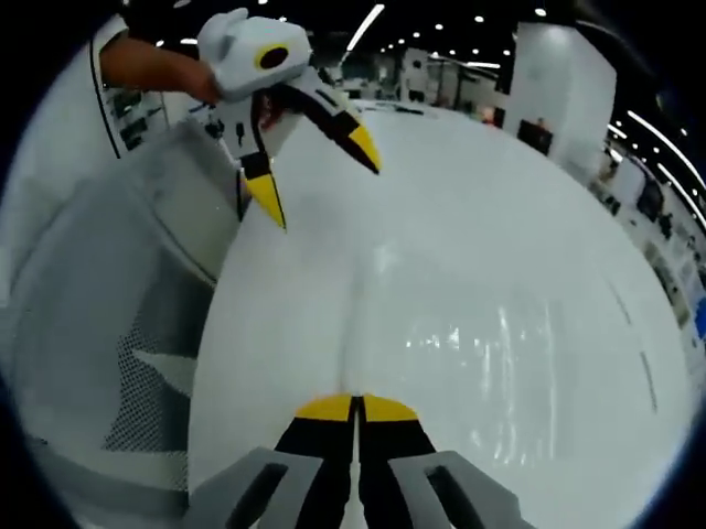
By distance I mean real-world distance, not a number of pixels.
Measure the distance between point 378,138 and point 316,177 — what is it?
0.240 metres

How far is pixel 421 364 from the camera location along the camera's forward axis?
150mm

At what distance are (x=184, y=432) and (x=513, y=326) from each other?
0.293 metres

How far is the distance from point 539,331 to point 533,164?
0.627 meters

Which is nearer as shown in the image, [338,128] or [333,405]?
[333,405]

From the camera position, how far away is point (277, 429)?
12.5 centimetres

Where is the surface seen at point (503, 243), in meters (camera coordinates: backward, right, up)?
(-0.243, 0.184, 0.043)

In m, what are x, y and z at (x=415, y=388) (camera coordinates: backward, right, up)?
(-0.140, 0.041, -0.074)

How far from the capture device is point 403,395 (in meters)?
0.138

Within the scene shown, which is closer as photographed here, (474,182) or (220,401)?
(220,401)

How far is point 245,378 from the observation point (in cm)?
14.6

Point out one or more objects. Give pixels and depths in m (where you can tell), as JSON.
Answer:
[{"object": "chair", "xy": [111, 330]}, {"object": "bag", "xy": [496, 343], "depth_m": 0.157}]

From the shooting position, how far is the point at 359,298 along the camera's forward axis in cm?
19.2

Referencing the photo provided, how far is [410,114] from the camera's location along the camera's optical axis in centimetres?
69.2

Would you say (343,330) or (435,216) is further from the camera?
(435,216)

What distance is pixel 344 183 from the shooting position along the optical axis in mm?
309

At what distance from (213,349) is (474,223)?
314mm

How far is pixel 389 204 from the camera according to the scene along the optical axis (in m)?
0.277
